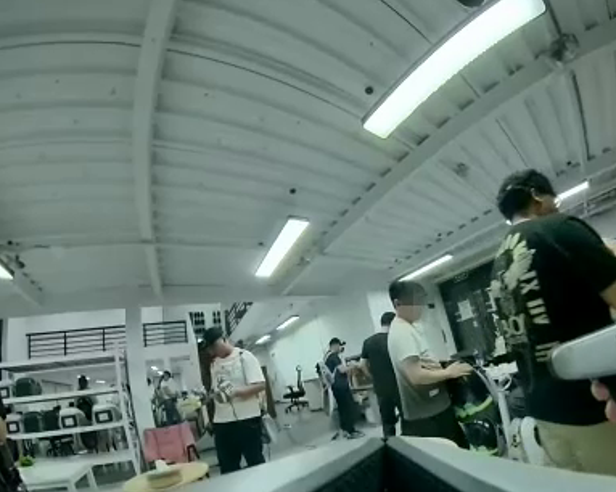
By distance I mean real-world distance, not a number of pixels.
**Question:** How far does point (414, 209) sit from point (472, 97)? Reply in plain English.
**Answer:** The real-world distance between point (472, 97) and point (414, 209) is approximately 1.55 m.

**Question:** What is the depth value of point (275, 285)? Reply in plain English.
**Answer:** Point (275, 285) lies at roughly 4.39 m from the camera.

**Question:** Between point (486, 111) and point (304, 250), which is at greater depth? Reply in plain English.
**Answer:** Comparing how far point (486, 111) and point (304, 250) are from the camera, the farther is point (304, 250).

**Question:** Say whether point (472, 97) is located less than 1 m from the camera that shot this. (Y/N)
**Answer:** N.

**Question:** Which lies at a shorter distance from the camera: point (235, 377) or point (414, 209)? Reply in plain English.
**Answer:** Between point (414, 209) and point (235, 377), the nearer to the camera turns out to be point (235, 377).

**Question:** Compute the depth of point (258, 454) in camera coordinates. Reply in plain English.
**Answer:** In this image, the depth of point (258, 454) is roughly 1.64 m.

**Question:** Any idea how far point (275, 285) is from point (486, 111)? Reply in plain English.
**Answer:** The direct distance between point (275, 285) and point (486, 111) works out to 3.87 m.

